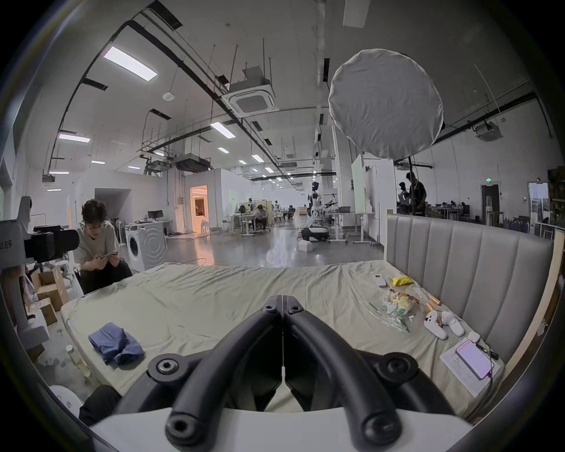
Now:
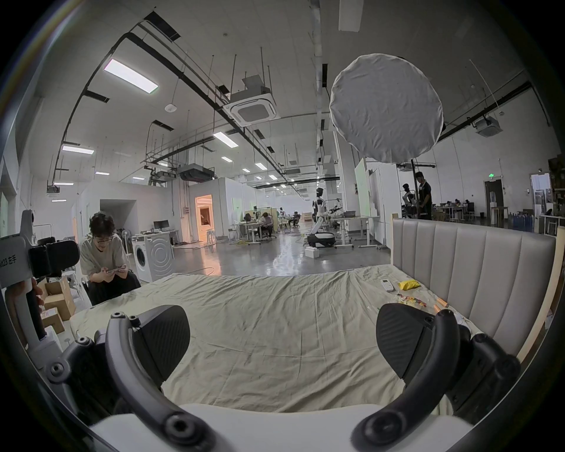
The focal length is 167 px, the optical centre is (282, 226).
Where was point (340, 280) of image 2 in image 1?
[333, 273]
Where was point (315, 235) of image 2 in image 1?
[309, 229]
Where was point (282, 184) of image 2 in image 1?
[278, 178]
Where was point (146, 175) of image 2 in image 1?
[142, 164]
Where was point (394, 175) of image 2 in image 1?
[391, 173]
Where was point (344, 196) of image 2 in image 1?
[340, 191]
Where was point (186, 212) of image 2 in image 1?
[180, 202]
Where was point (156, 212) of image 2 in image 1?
[151, 202]
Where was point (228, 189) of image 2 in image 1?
[223, 181]
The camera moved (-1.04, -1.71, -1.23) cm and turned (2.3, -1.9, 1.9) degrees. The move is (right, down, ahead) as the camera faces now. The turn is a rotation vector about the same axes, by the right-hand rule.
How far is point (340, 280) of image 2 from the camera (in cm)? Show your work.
In image 1: (333, 273)
Lens distortion: small
Corrected for the turn = (333, 273) rotated by (-2.3, 1.9, -1.9) degrees = (341, 279)
Disparity in x = 341 - 340 = 1 px, too small to triangulate
Depth by eye ≈ 100.8 cm
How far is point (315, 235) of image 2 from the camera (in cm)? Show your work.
In image 1: (309, 229)
Lens distortion: small
Corrected for the turn = (309, 229) rotated by (-2.3, 1.9, -1.9) degrees = (315, 235)
Disparity in x = 315 - 315 = 0 px, too small to triangulate
Depth by eye ≈ 426.1 cm
